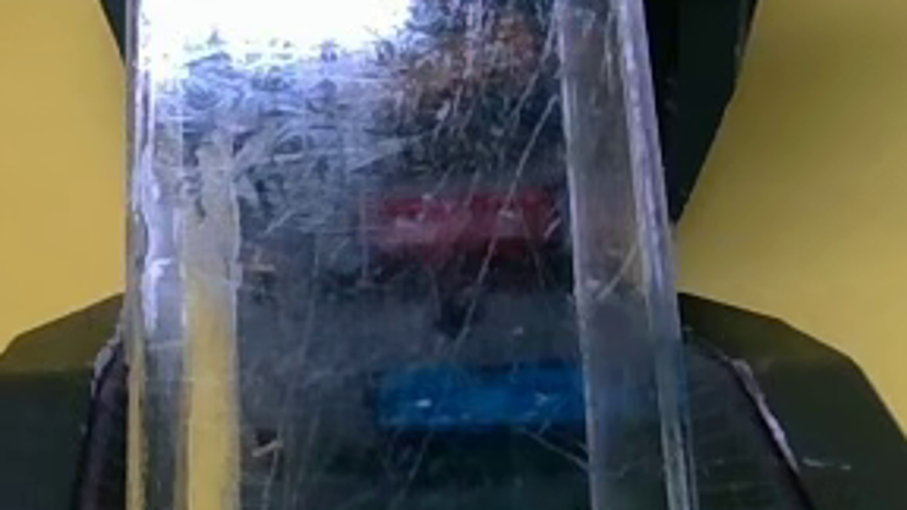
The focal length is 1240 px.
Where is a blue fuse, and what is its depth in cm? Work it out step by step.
Pixel: (429, 401)
Edges: (375, 403), (583, 394)
Size in the image = sqrt((583 - 375)**2 + (403 - 394)**2) = 208 px
Physical size ~ 1.5 cm
Depth = focal length * physical size / size in the image = 1240 * 1.5 / 208 = 8.9 cm
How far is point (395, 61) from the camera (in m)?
0.098
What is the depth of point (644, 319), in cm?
8.9
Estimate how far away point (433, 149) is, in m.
0.096
